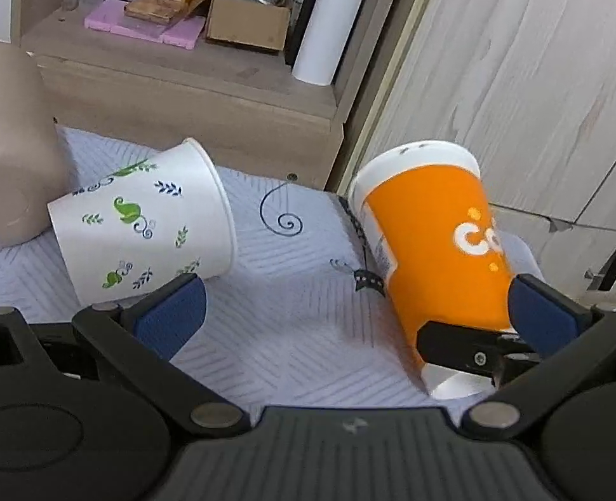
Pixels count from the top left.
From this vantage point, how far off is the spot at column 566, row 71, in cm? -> 48.7
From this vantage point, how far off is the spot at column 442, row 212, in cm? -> 24.6
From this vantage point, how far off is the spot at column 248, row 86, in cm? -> 58.5
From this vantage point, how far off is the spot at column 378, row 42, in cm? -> 54.7
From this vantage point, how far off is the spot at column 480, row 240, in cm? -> 23.7
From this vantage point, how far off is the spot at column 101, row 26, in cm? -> 57.1
